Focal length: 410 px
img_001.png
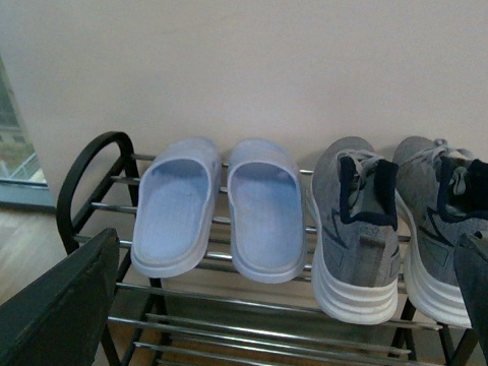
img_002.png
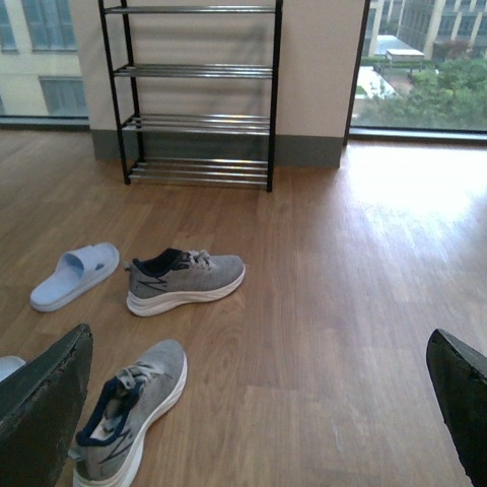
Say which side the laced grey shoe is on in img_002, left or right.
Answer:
left
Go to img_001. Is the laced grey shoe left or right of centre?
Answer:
right
